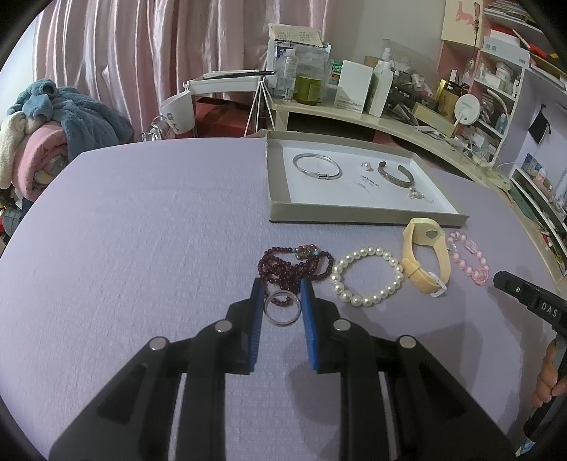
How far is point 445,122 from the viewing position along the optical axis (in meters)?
0.698

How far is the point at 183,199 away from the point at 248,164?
0.112 meters

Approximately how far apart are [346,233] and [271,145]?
20.2cm

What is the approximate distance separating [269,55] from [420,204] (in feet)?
2.285

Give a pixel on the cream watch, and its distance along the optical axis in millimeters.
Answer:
(427,255), 214 millimeters

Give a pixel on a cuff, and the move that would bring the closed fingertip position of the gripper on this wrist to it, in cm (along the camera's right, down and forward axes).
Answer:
(395, 174), offset (19.8, -13.6, 20.6)

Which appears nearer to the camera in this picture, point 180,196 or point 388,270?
point 388,270

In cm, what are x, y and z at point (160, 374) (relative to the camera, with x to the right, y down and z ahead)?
(-3.7, 4.3, 4.7)

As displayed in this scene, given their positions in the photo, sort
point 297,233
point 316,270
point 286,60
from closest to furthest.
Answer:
point 316,270 < point 297,233 < point 286,60

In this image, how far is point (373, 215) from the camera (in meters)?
0.221

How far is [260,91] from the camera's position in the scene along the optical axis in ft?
1.689

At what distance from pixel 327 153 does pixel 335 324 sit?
0.327m

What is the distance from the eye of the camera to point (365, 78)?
577 mm

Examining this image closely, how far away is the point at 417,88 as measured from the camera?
0.743 metres

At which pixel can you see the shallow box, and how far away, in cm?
(276,177), 27.8 cm

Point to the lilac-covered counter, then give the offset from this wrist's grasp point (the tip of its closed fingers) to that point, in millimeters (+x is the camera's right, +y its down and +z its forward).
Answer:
[142,231], offset (-148, -36, 66)

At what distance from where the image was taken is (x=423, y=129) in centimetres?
71.1

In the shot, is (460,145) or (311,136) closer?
(311,136)

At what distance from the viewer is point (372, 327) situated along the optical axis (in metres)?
0.154

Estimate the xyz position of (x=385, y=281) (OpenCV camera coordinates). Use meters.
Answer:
(0.097, 0.046, 0.186)

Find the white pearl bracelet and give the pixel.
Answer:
(367, 277)

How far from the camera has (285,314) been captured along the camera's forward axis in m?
0.158

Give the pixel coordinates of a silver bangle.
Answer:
(317, 166)
